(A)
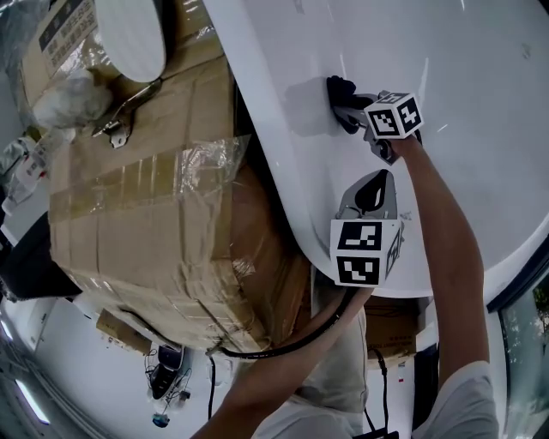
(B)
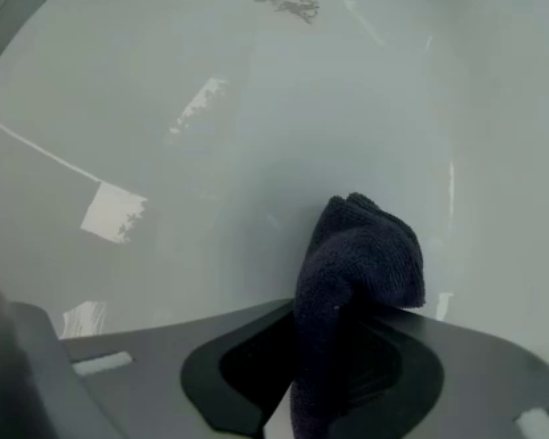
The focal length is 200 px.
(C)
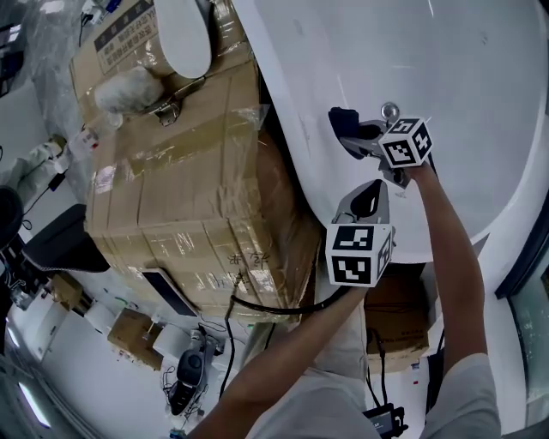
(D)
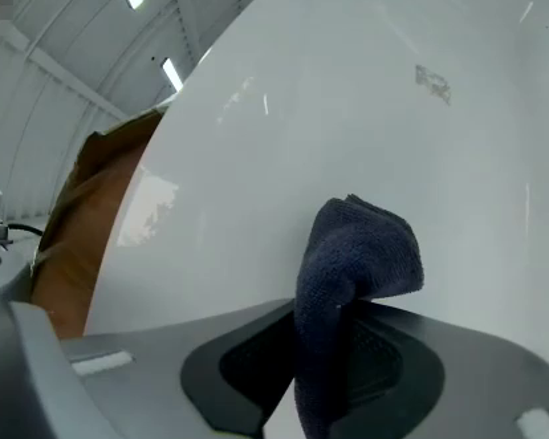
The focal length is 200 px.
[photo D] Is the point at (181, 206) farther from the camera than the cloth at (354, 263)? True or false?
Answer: true
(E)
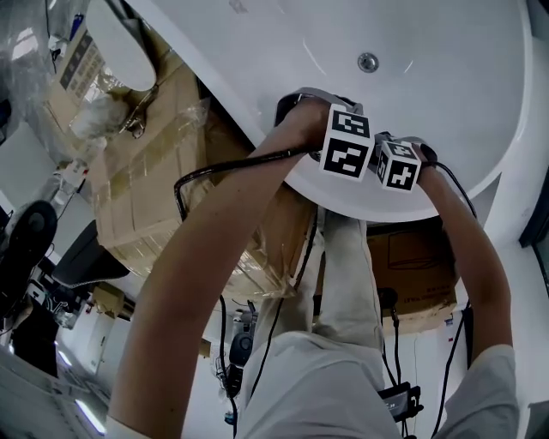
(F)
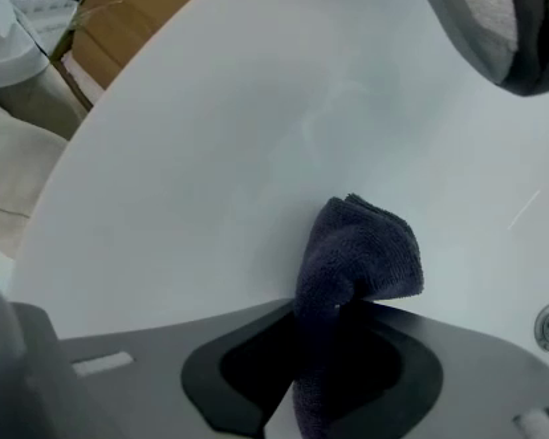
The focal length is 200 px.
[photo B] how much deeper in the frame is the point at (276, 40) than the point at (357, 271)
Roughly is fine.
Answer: 50mm behind.
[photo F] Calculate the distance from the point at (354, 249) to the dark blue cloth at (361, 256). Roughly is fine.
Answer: Around 5mm, point to point.
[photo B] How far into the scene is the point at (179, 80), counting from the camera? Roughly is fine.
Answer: 133mm, roughly.
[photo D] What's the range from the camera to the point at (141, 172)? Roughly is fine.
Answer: Maybe 160mm.
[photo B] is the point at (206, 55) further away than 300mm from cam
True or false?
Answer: false
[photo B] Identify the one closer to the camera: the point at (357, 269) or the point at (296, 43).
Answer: The point at (357, 269) is nearer the lens.
